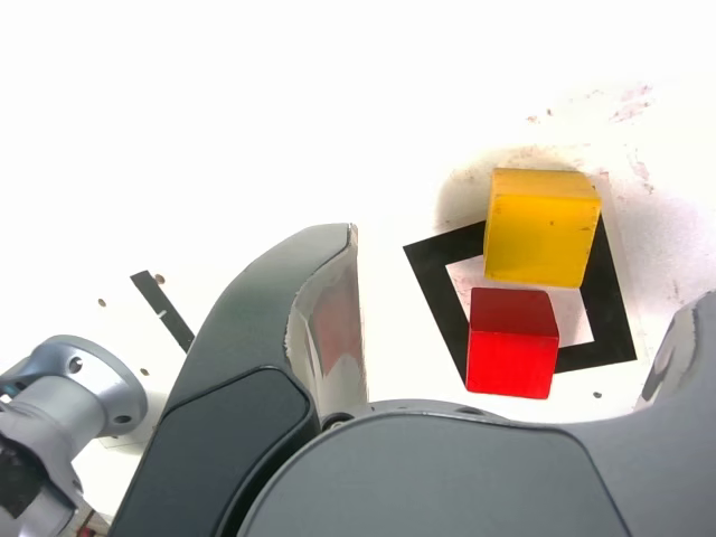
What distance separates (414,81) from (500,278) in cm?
9.8

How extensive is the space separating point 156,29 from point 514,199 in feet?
0.634

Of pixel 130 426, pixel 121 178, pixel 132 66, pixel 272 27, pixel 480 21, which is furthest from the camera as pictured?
pixel 130 426

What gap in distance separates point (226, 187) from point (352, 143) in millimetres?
81

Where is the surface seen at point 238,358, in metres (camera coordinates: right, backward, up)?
(-0.020, -0.076, -0.016)

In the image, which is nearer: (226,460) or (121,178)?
(226,460)

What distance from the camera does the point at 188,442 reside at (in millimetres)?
64

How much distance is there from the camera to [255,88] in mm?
220

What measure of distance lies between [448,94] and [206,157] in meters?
0.135

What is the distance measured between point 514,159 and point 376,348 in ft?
0.463

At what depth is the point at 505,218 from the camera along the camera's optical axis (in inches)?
7.17

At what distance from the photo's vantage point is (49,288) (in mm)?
331

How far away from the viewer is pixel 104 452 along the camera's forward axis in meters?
0.432

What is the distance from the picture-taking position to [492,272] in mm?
196

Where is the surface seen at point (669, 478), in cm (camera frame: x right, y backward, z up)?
(3.7, -5.0, -2.4)

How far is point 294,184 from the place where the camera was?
24.0 cm

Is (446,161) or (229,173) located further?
(229,173)

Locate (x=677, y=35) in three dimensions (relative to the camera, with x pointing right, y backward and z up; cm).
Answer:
(12.6, -16.9, 9.1)

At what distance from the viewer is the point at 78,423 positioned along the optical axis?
33.2cm

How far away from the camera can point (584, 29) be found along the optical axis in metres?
0.175

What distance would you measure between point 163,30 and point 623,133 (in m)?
0.224

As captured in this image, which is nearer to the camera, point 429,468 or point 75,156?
point 429,468

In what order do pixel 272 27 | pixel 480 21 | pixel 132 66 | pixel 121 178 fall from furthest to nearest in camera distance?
pixel 121 178 → pixel 132 66 → pixel 272 27 → pixel 480 21
